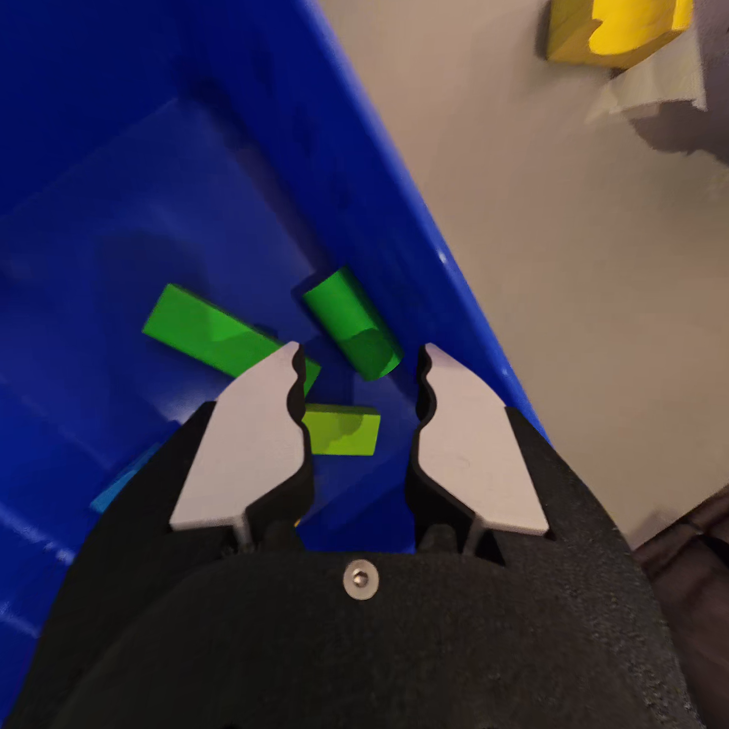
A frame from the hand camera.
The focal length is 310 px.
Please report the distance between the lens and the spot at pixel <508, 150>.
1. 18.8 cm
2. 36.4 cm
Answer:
1. 18.8 cm
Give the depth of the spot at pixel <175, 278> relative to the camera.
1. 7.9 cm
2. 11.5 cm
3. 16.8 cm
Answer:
3. 16.8 cm
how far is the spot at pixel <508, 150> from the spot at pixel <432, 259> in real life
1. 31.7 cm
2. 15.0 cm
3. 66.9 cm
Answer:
2. 15.0 cm
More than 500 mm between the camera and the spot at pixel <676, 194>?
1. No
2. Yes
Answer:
1. No
